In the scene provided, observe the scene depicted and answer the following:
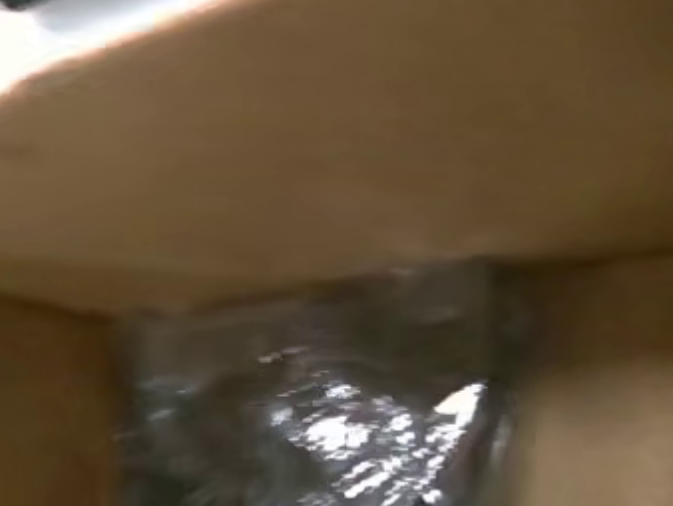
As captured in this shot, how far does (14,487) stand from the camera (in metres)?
0.270

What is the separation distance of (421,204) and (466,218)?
0.016 m

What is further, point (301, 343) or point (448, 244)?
point (301, 343)

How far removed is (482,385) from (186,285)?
0.105m

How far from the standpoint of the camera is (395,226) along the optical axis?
20.6 centimetres

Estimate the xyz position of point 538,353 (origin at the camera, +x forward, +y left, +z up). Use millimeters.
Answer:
(242, -63, -31)

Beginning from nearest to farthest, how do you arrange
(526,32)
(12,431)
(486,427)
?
(526,32) < (486,427) < (12,431)

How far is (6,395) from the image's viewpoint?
0.901 ft

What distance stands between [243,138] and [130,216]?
0.195 feet

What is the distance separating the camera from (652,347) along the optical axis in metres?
0.222

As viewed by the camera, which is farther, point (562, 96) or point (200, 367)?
point (200, 367)

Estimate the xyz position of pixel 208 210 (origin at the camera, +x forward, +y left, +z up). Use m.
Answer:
(0.197, 0.032, 0.010)

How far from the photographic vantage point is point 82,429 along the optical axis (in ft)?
0.978

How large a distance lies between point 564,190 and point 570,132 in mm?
31

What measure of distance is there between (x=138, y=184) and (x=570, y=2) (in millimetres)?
107

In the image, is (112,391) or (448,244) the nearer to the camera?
(448,244)

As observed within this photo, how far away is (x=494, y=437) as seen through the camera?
24.3cm

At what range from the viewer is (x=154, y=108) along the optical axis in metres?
0.146

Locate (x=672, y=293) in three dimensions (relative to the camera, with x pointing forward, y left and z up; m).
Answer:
(0.223, -0.096, -0.012)

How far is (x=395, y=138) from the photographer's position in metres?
0.156

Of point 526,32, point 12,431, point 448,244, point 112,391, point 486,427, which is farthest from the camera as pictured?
point 112,391

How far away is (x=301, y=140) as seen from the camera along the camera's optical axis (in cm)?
15.7
